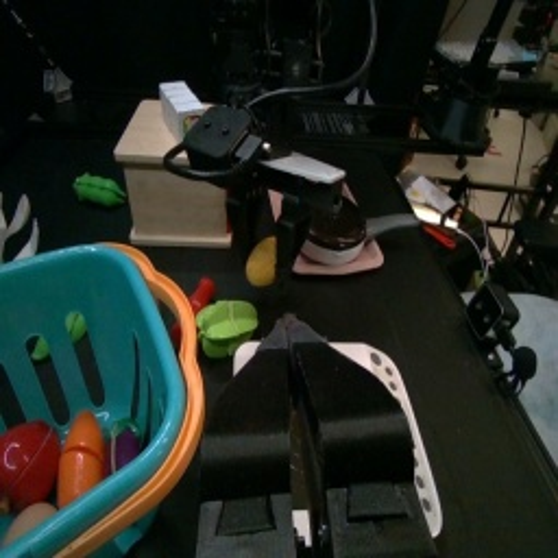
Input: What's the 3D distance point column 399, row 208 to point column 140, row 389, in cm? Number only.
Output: 50.1
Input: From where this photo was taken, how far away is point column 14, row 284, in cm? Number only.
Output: 26.8
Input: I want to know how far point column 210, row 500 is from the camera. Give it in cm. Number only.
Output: 7.1
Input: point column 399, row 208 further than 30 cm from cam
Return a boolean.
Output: True
